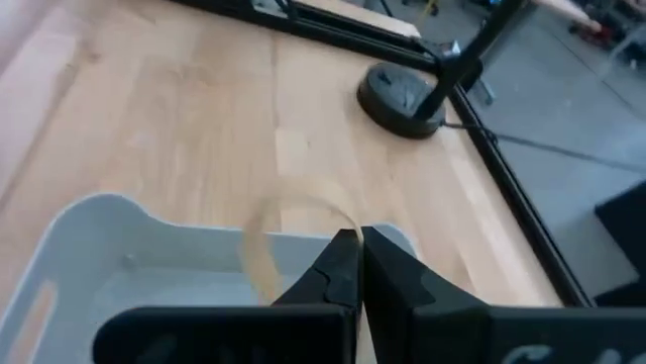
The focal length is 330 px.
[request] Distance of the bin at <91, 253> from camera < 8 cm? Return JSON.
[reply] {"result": false}
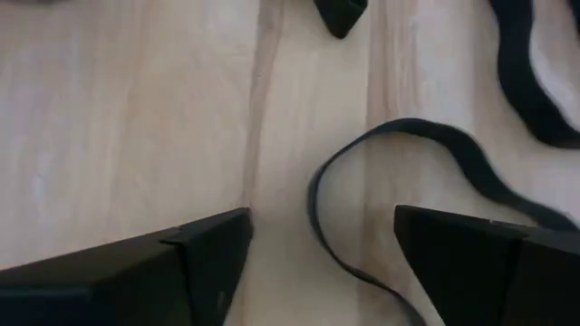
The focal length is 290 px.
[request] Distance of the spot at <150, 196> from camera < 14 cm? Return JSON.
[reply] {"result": true}
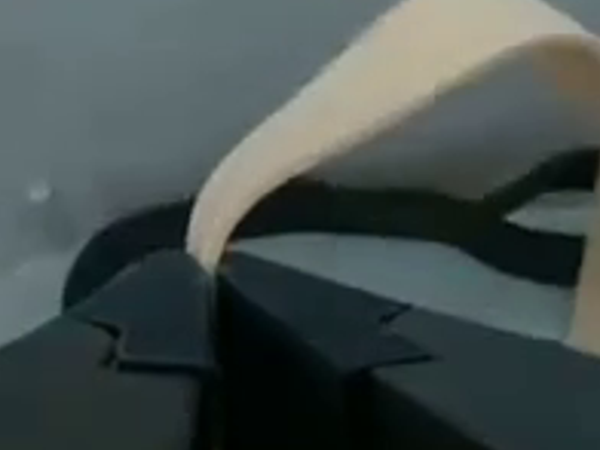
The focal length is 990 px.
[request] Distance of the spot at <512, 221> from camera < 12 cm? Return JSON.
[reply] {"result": false}
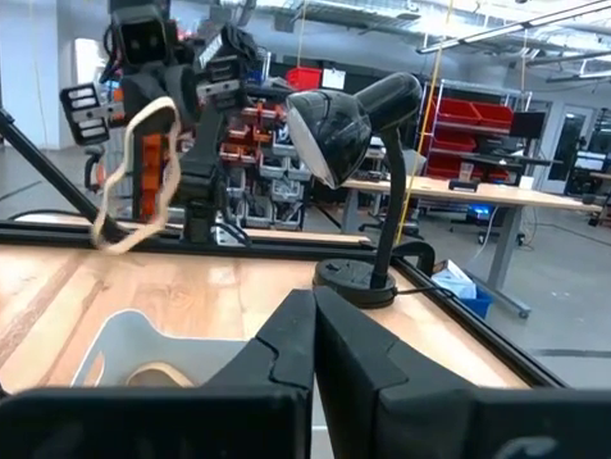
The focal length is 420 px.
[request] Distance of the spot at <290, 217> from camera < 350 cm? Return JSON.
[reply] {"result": true}
